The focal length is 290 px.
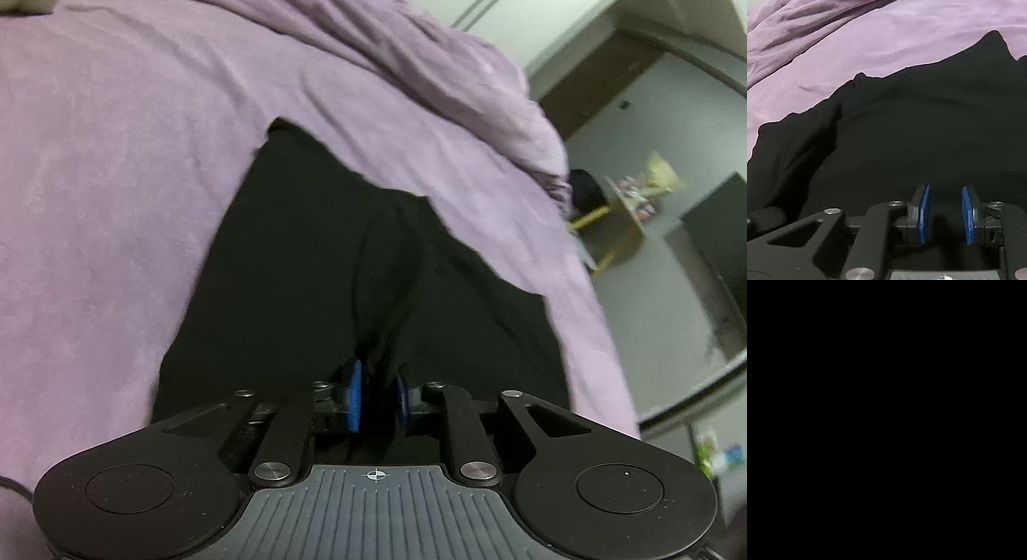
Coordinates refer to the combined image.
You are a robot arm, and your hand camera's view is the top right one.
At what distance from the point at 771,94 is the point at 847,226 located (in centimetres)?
55.7

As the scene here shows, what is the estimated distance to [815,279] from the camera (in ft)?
0.19

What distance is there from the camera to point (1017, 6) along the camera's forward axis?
13.10 inches

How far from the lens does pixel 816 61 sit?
1.889ft

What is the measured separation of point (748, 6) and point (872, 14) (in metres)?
1.81

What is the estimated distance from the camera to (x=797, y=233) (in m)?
0.08

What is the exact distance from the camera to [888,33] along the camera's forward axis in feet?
1.58

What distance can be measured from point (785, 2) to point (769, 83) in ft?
1.14

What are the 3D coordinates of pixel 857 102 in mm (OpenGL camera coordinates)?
(-34, 43, -329)

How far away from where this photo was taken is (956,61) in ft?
0.93

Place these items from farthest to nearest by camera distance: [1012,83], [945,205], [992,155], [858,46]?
1. [858,46]
2. [1012,83]
3. [992,155]
4. [945,205]

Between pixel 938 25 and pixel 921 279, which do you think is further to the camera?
pixel 938 25

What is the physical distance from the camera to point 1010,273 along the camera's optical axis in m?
0.05

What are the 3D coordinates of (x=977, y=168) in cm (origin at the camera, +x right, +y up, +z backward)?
(5.6, -1.8, -17.2)

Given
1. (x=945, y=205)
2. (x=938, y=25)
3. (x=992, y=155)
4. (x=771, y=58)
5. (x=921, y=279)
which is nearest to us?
(x=921, y=279)

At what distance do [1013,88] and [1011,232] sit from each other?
17.3 centimetres

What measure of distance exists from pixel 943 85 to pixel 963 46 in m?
0.09

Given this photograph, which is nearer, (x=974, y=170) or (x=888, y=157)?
(x=974, y=170)

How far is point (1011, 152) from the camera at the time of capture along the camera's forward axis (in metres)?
0.18

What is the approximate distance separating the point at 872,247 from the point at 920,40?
37.9cm

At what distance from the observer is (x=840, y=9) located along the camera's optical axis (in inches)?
26.56

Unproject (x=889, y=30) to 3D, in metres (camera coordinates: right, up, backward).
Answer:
(0.000, 0.196, -0.491)

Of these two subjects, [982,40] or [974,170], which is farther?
[982,40]
